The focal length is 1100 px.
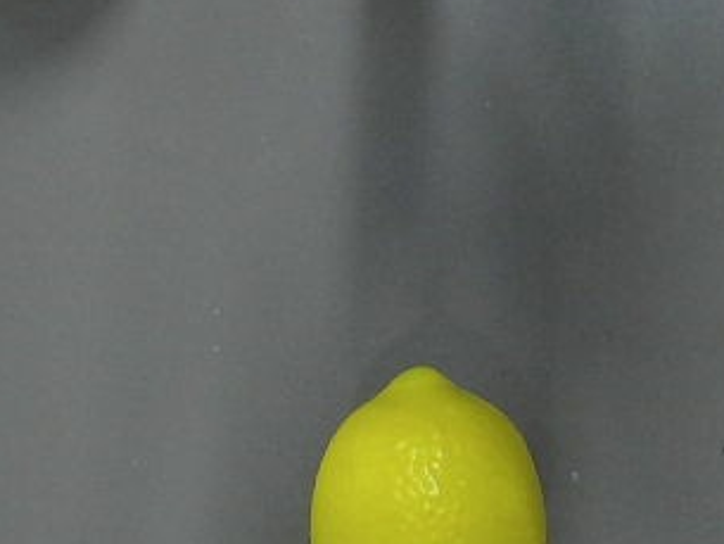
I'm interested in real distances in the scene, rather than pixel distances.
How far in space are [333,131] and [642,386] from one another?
12.9 cm

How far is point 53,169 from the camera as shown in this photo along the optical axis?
0.381 m

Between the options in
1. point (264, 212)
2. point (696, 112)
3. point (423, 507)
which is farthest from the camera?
point (264, 212)

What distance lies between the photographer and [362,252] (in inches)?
13.99

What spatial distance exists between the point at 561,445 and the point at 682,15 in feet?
0.465

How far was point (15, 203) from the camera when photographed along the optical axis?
38.3cm

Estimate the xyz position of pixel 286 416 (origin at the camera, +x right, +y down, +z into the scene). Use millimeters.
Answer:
(-24, 46, 354)

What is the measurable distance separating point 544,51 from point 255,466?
162mm

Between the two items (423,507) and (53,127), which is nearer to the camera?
(423,507)

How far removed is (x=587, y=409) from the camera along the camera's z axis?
0.335 metres

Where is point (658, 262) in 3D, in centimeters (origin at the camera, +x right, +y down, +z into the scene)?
(9.2, -0.3, 33.5)

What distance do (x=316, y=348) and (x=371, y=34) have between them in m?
0.105

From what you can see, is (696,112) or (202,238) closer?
(696,112)

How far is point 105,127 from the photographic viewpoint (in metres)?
0.379

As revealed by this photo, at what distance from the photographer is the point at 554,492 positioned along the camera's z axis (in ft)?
1.096

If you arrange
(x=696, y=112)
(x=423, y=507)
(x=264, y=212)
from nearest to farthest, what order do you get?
(x=423, y=507), (x=696, y=112), (x=264, y=212)

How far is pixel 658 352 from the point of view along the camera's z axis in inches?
13.07

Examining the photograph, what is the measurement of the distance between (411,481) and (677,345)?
0.102 meters

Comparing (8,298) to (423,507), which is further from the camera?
(8,298)

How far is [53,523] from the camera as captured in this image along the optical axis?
14.42 inches

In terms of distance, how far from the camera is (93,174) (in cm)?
37.8

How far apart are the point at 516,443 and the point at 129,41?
193 millimetres

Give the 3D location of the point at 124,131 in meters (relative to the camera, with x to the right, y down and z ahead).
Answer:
(-0.080, -0.047, 0.377)
